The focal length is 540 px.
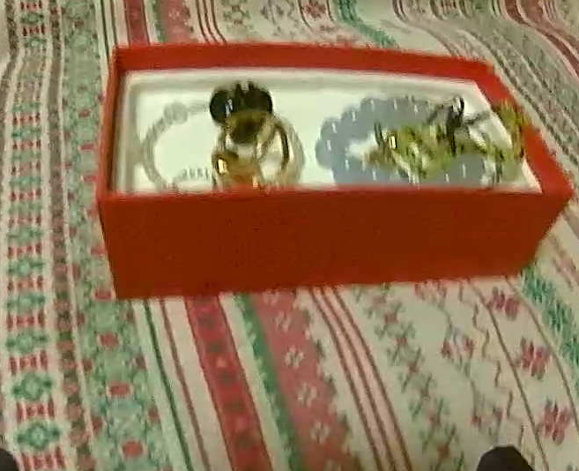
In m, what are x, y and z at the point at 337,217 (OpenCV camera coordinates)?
(0.016, -0.006, 0.185)

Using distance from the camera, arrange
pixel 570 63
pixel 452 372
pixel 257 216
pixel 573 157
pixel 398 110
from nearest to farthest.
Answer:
1. pixel 257 216
2. pixel 452 372
3. pixel 398 110
4. pixel 573 157
5. pixel 570 63

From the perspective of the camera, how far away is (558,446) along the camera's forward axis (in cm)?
18.4

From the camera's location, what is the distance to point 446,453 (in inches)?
6.97

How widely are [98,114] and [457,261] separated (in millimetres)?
189

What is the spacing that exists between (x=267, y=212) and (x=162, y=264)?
0.04 meters

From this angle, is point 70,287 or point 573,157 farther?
point 573,157

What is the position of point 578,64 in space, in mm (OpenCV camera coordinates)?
(226, -138, 367)

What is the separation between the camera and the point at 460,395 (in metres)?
0.19

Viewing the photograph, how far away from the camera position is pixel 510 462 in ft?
0.30

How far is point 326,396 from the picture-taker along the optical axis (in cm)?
18.7

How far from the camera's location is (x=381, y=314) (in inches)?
8.30

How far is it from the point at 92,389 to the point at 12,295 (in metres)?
0.05

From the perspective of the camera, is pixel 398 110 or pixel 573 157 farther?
pixel 573 157

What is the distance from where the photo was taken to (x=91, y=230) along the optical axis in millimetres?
220

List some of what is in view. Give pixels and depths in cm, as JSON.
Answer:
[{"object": "red jewelry box", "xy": [321, 249], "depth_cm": 19.7}, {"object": "striped patterned cloth", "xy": [3, 363], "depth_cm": 17.1}]

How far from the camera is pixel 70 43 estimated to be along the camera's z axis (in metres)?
0.32

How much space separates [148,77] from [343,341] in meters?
0.14
